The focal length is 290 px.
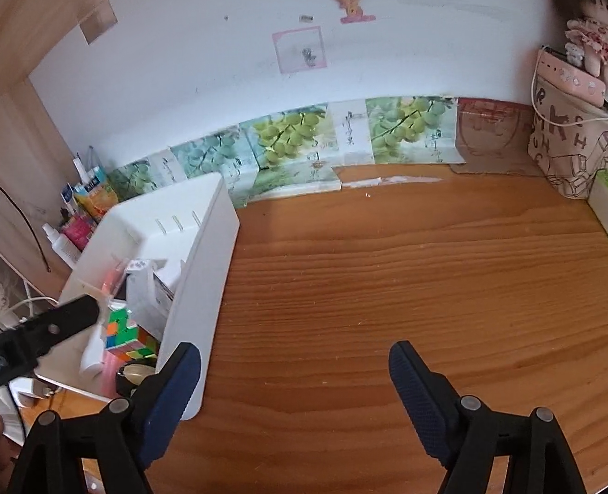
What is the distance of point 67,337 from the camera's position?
108 millimetres

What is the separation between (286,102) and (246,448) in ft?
1.55

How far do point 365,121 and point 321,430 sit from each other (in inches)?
17.36

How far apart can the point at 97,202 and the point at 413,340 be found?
0.62 m

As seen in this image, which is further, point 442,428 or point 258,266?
point 258,266

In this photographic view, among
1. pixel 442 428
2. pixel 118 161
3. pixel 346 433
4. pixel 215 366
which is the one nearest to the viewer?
pixel 442 428

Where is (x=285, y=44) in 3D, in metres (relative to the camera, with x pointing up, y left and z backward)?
(0.306, 0.025, -0.350)

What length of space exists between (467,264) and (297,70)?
0.36 meters

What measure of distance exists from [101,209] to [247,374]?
492mm

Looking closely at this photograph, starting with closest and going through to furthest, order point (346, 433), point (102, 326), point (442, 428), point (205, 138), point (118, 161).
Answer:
1. point (442, 428)
2. point (346, 433)
3. point (102, 326)
4. point (205, 138)
5. point (118, 161)

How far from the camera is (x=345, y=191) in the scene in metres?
0.42

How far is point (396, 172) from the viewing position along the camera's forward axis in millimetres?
429

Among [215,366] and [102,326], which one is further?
[102,326]

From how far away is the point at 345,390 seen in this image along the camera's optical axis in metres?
0.23

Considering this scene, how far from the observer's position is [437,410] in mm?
67

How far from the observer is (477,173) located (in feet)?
1.27

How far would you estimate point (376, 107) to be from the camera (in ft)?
1.36

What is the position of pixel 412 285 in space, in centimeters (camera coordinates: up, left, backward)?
(-4.0, -11.8, -29.1)

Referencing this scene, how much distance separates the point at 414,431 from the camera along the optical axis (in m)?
0.19

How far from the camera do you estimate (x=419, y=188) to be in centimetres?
39.2

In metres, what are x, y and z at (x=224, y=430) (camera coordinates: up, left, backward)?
(-0.176, 0.076, -0.227)

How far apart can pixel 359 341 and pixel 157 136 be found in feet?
1.65

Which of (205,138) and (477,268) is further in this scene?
(205,138)
